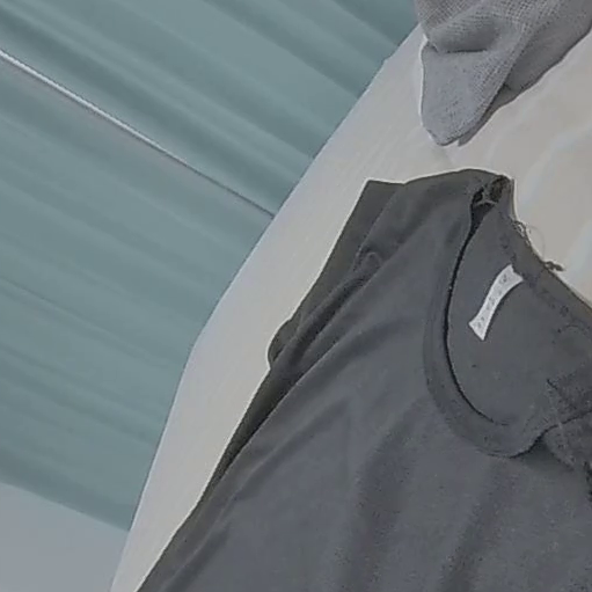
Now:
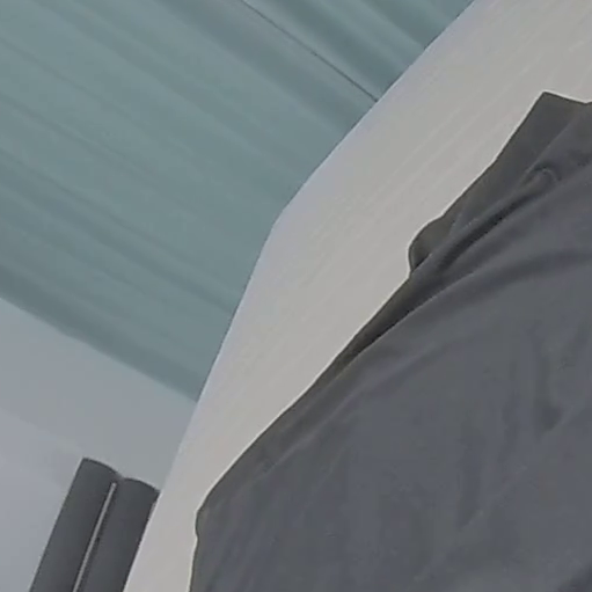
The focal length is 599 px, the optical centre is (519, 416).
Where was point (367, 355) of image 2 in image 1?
[240, 456]
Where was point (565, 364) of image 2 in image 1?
[378, 430]
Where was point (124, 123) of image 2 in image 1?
[37, 265]
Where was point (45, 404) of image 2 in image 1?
out of view
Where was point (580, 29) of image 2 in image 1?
[415, 116]
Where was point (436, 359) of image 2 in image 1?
[290, 449]
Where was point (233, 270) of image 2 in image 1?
[161, 399]
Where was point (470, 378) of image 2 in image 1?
[313, 460]
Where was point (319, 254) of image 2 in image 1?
[218, 369]
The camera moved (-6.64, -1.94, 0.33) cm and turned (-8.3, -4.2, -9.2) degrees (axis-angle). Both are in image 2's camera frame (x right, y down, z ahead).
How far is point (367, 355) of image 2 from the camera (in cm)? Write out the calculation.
In image 1: (240, 456)
Lens distortion: too large to triangulate
Depth by eye ≈ 45.6 cm
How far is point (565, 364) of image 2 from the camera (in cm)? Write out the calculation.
In image 1: (378, 430)
Lens distortion: small
Corrected for the turn = (378, 430) rotated by (8.3, 4.2, 9.2) degrees = (429, 324)
Shift in x = 429 − 565 = -136 px
Pixels from centre = 429 − 519 = -90 px
Depth = (focal length × move right − pixels from centre × move ahead) ÷ shift = (599 × (-6.64) − (-90) × 0.33) ÷ (-136) = (-3977.36 − (-29.7)) ÷ (-136) = -3947.66 ÷ (-136) = 29.0 cm
